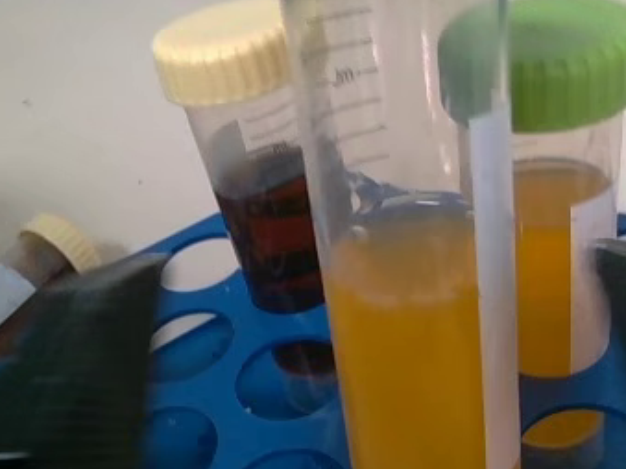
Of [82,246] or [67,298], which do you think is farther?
[82,246]

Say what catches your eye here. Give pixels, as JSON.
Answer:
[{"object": "upright orange-filled tube", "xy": [414, 255]}]

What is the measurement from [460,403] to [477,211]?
0.096ft

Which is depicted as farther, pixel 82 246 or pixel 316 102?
pixel 82 246

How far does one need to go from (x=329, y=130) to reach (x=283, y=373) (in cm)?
10.2

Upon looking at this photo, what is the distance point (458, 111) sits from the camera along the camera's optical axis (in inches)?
3.51

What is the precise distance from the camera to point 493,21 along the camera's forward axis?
0.086 meters

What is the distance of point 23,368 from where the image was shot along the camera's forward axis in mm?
71

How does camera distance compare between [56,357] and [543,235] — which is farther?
[543,235]

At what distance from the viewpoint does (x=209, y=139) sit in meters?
0.169

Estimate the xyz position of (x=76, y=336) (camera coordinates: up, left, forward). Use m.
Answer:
(-0.011, 0.025, 0.075)

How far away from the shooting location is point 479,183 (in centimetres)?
9.3

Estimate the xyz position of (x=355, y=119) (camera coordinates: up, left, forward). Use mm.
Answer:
(15, -5, 93)

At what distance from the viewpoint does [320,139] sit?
9.8cm

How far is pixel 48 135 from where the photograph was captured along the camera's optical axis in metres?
0.434

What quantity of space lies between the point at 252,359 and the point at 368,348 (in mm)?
84

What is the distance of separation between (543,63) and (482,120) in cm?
3.7

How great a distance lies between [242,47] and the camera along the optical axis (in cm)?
15.7
